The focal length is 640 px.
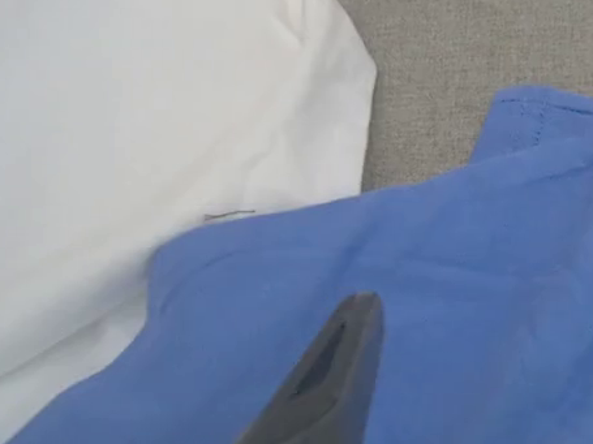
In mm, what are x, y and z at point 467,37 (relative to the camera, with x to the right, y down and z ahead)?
(63, -70, 238)

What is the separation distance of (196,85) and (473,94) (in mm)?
92

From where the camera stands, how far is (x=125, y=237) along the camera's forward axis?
0.210m

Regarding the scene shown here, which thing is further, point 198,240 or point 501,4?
point 501,4

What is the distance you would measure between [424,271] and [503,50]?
100 mm

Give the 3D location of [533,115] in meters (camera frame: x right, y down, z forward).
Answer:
(0.076, -0.036, 0.201)

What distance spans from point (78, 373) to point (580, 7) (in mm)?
209

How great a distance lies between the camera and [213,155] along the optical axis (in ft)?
0.711

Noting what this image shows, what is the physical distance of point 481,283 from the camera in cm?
17.1

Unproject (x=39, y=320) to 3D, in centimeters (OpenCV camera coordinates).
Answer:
(-7.0, 2.9, 20.8)

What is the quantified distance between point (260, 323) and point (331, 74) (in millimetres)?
90

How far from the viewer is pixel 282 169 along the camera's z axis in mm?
210

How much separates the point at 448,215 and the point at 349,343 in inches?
3.76

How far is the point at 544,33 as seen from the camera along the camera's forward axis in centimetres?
22.6

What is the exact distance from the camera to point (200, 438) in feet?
0.598

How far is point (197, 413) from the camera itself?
7.26 inches

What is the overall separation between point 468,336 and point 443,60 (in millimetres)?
114

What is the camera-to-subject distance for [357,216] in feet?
0.616

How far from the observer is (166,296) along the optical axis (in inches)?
7.81
